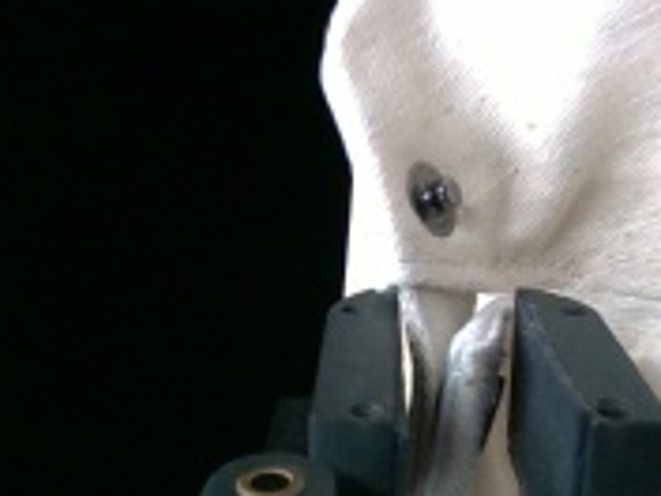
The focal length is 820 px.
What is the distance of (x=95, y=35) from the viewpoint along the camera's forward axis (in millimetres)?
964

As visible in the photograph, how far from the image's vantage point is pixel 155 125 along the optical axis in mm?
972

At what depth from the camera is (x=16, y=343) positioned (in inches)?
40.57

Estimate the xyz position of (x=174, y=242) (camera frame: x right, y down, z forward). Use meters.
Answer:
(-0.183, -0.005, 0.992)

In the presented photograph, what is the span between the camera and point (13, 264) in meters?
1.014

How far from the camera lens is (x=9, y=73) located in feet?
3.220

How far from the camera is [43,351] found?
1.033 m

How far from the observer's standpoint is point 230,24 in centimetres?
93.6

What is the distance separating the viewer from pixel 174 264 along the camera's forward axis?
3.269 feet

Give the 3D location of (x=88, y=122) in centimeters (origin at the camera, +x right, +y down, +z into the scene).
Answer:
(-27.9, -14.5, 98.3)

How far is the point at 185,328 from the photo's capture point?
1008mm
